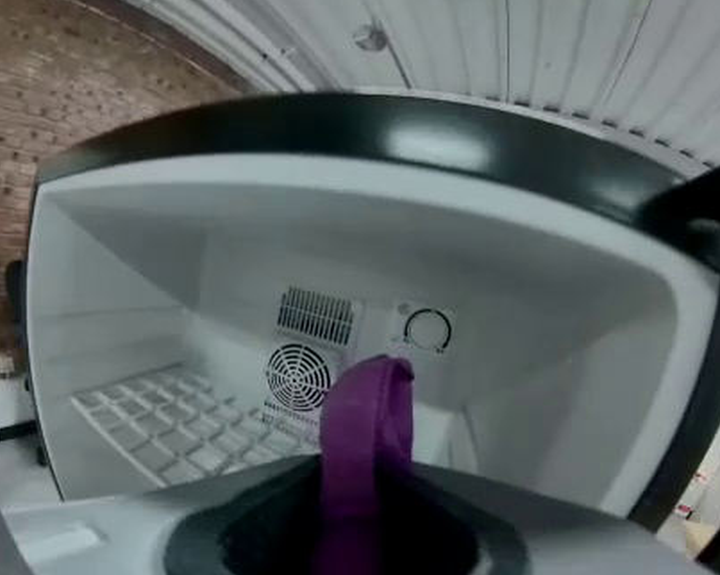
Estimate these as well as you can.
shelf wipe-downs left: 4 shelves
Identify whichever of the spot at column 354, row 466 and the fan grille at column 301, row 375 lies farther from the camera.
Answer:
fan grille
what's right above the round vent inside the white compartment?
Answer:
A rectangular slotted vent is right above it.
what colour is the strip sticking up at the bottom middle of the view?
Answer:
It's purple.
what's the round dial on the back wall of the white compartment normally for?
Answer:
A dial like that is normally used to adjust a setting such as the temperature.
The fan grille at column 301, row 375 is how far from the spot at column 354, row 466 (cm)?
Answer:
19
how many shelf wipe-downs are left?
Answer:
There are 4 shelves left to wipe down.
